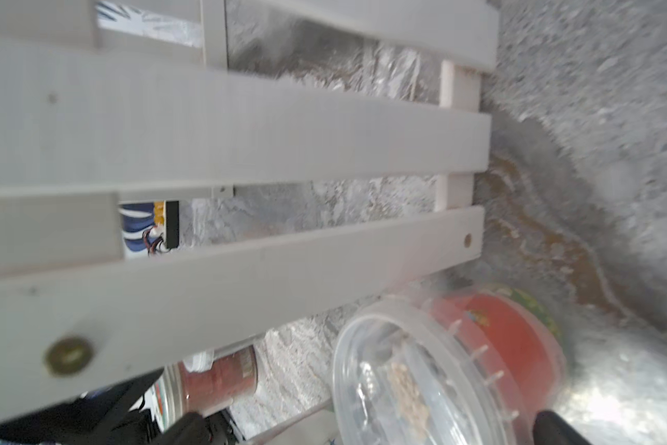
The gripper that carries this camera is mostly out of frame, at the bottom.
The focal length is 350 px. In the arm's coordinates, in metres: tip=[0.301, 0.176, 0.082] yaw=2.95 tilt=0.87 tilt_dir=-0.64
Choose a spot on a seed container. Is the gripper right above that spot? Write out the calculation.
Seed container: at (429, 415)
Spot straight below the gripper: (413, 408)
Gap right in the image: about 0.006 m
Gap up in the image: about 0.001 m
Image right, in the arm's axes = (cos(yaw), sin(yaw)) = (cos(2.95), sin(2.95)) = (-0.982, 0.190)
Image up, in the arm's axes = (-sin(yaw), cos(yaw)) = (-0.190, -0.982)
Move = gap right * image right + gap up * image up = 0.006 * (-0.982, 0.190) + 0.001 * (-0.190, -0.982) = (-0.006, 0.000) m
Target = tip + move = (0.301, 0.176) + (-0.006, 0.000) = (0.295, 0.176) m
Length of the move = sqrt((-0.006)^2 + 0.000^2) = 0.006 m
Lined up (within 0.02 m)? 0.006 < 0.02, so yes
